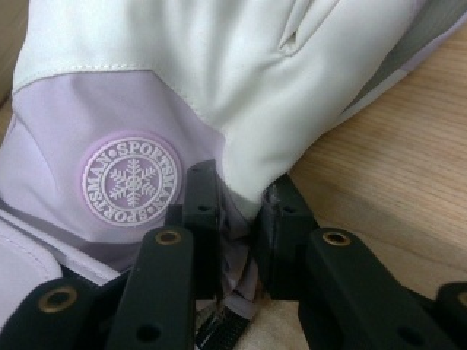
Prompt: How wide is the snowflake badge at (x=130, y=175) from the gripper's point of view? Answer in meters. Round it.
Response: Something like 0.03 meters.

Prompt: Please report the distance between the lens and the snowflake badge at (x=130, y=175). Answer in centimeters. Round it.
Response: 9 centimeters or so.

